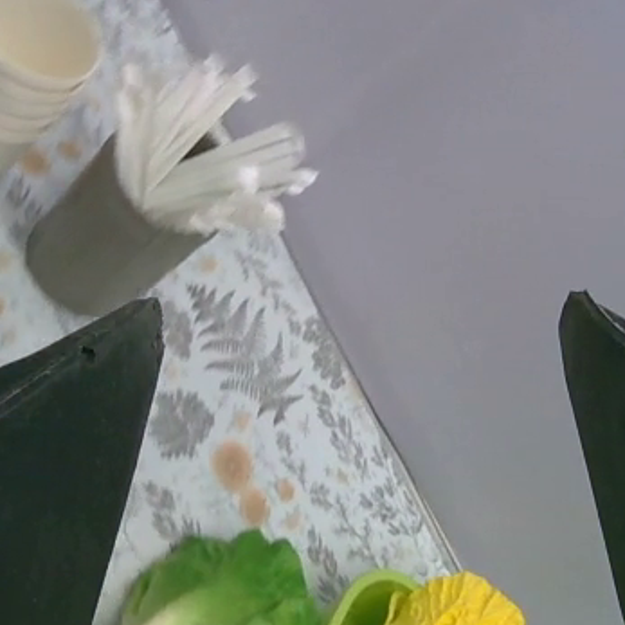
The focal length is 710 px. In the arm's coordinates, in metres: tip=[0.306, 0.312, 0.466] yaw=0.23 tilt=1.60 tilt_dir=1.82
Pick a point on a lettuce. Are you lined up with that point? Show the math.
Lettuce: at (217, 593)
Spot straight below the gripper: left of the image
Gap right in the image ≈ 0.170 m
Gap up in the image ≈ 0.046 m
Image right, in the arm's axes = (cos(yaw), sin(yaw)) = (cos(0.23), sin(0.23)) = (0.974, 0.228)
Image up, in the arm's axes = (-sin(yaw), cos(yaw)) = (-0.228, 0.974)
Move = gap right × image right + gap up × image up = 0.170 × (0.974, 0.228) + 0.046 × (-0.228, 0.974) = (0.155, 0.084) m
Goal = tip + move = (0.306, 0.312) + (0.155, 0.084) = (0.461, 0.396) m
Distance to move = √(0.155² + 0.084²) = 0.176 m
Lined up (within 0.02 m)? 0.176 ≥ 0.02, so no
